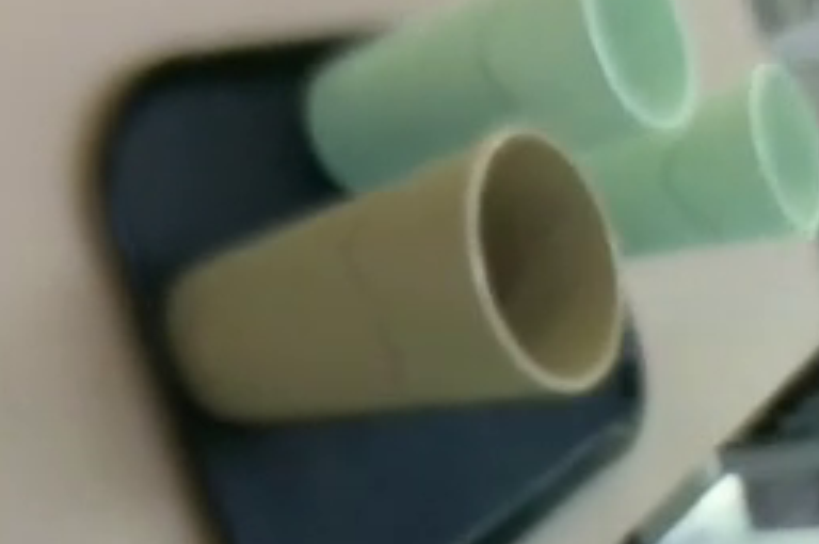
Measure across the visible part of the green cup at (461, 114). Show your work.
True size ~ 16.9 cm
Opposite edges: (337, 179), (676, 5)
Size in the image = sqrt((676 - 337)**2 + (179 - 5)**2) = 381 px
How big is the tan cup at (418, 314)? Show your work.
True size ~ 16.3 cm
Opposite edges: (207, 406), (609, 233)
Size in the image = sqrt((609 - 207)**2 + (406 - 233)**2) = 438 px
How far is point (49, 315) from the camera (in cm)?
39.9
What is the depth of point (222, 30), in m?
0.481
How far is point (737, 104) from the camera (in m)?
0.538
